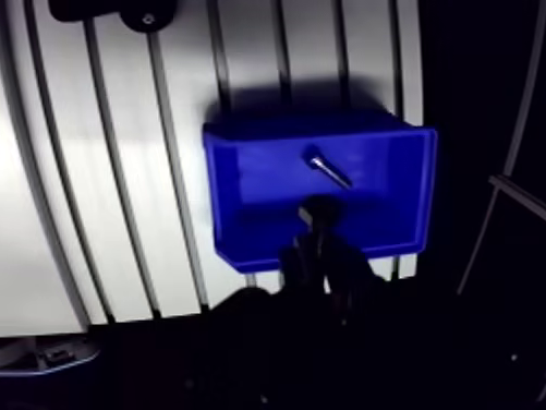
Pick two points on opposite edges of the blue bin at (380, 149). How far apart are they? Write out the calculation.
Real size ≈ 17.2 cm
Edges: (212, 196), (433, 185)
Apparent size = √((433 - 212)² + (196 - 185)²) = 221 px
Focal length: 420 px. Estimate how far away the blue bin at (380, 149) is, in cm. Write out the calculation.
Distance = focal length · real size / apparent size = 420 · 17.2 / 221 = 32.7 cm
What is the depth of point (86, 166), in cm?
34.2
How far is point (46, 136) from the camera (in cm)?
32.9
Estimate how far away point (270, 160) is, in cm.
35.2
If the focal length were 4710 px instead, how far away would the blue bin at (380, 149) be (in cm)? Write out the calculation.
Distance = focal length · real size / apparent size = 4710 · 17.2 / 221 = 366.6 cm
